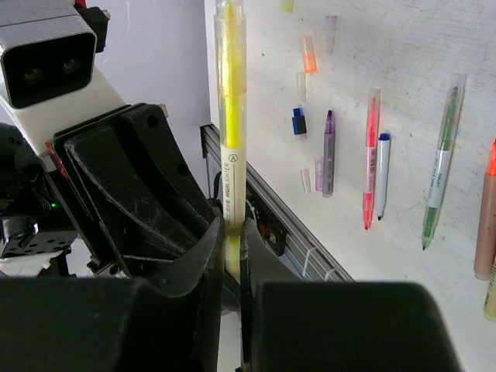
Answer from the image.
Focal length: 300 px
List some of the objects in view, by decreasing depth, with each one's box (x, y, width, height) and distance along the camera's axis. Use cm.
clear pen cap: [301, 167, 11, 27]; 41.4 cm
clear pen cap: [315, 157, 8, 34]; 37.7 cm
clear pen cap: [296, 72, 11, 29]; 37.0 cm
purple marker: [322, 110, 14, 88]; 36.5 cm
orange marker: [301, 36, 16, 38]; 34.2 cm
purple pen cap: [325, 110, 11, 24]; 33.9 cm
clear pen cap: [326, 16, 13, 37]; 30.3 cm
blue marker: [376, 133, 15, 88]; 27.4 cm
green highlighter: [422, 74, 45, 176]; 21.7 cm
clear pen cap: [438, 74, 29, 76]; 20.9 cm

